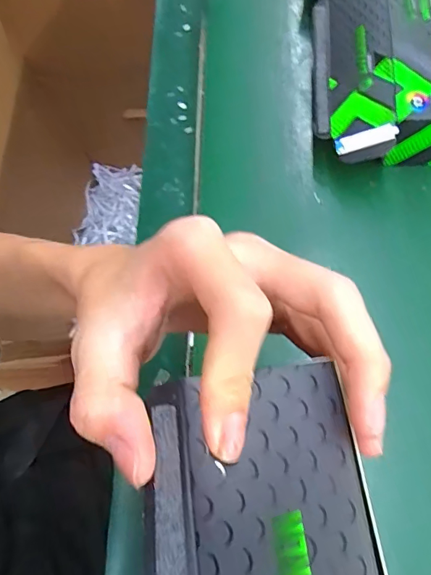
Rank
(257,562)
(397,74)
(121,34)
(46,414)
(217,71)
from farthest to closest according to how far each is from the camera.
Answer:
(121,34), (217,71), (46,414), (397,74), (257,562)

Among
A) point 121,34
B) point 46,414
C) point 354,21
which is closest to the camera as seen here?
point 354,21

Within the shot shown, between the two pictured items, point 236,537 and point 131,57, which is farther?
point 131,57

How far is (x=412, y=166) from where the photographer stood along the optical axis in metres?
0.374

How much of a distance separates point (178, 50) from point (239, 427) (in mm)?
436

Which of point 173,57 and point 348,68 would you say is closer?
point 348,68

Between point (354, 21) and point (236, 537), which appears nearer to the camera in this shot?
point (236, 537)

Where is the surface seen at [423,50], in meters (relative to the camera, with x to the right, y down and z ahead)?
(0.175, -0.195, 0.357)

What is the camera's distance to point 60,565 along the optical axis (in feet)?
1.265

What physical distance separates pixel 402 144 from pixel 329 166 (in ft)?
0.214

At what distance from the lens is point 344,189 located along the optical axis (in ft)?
1.264

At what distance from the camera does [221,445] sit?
0.127m

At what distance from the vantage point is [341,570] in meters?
0.118

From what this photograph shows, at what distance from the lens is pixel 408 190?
37.2 cm

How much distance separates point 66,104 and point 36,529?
3.018 feet

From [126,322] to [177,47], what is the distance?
0.390m

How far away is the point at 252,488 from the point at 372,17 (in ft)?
1.341

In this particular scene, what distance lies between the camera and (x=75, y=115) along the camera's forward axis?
42.54 inches

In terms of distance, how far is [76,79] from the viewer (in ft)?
3.325

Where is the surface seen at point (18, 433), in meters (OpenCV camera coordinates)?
(-0.178, 0.138, 0.427)

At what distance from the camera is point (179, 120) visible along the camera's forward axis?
0.440 metres

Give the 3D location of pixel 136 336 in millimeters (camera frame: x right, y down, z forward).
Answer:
(-28, 19, 168)

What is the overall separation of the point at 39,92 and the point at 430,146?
0.927m
